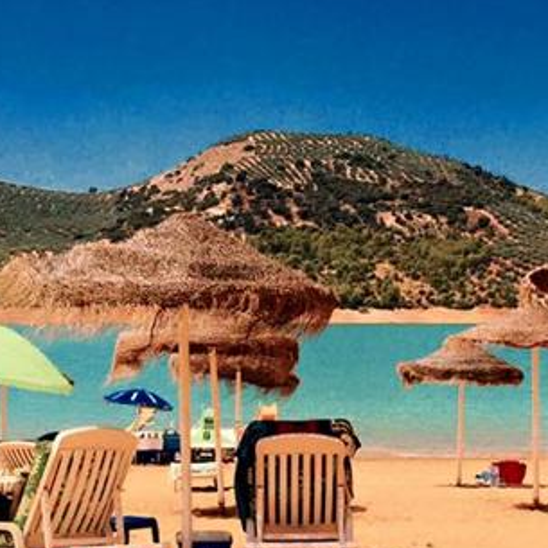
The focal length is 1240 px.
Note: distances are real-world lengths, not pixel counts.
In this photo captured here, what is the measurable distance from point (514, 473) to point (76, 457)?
9099 millimetres

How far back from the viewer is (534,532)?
9.70 metres

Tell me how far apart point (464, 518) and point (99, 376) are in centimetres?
3600

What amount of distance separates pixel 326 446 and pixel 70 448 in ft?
4.94

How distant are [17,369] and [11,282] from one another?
1.00 metres

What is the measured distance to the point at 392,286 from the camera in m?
71.5

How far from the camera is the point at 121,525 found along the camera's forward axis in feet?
24.2

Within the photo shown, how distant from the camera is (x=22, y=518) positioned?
7.07 meters

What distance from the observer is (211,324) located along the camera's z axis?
12.3 metres

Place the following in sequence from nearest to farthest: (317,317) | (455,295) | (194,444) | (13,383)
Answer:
(13,383), (317,317), (194,444), (455,295)

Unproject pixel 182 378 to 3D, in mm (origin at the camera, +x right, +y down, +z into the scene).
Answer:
(-595, 677, 8051)

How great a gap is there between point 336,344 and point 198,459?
46.4m

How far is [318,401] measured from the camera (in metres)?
34.1

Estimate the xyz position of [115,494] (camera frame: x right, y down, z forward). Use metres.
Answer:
(-0.93, 1.30, 7.28)

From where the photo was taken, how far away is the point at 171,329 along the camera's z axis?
1184cm

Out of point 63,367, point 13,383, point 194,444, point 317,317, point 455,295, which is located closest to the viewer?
point 13,383

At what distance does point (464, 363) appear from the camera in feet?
47.1

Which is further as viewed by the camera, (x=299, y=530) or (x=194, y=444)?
(x=194, y=444)

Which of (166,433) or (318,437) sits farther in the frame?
(166,433)

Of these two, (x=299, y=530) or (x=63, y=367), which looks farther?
(x=63, y=367)

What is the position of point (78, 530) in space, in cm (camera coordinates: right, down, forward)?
(-114, 150, 719)

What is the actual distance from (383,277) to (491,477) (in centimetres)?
5806

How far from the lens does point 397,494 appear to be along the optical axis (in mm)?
13462
